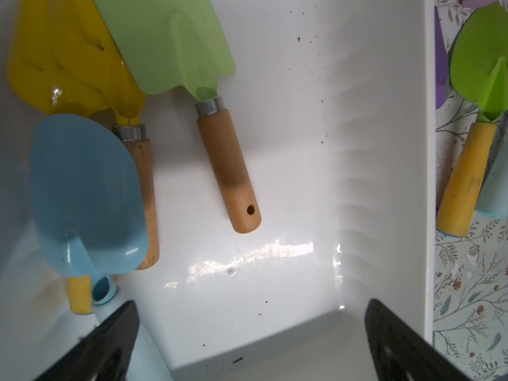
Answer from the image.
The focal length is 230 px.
* **the green shovel @ column 225, row 162 distance along gripper axis:** 7 cm
* **the green shovel @ column 225, row 162 in-plane gripper correction:** Left by 2 cm, up by 3 cm
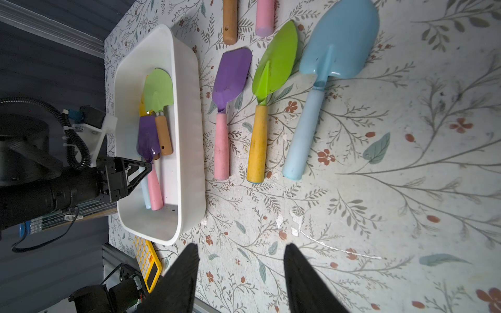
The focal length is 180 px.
* **the white storage box @ column 189, row 135 distance along gripper axis:** 21 cm
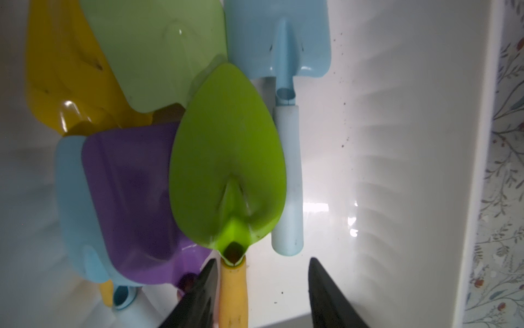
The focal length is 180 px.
* **the green shovel @ column 227, row 170 distance along gripper axis:** 2 cm
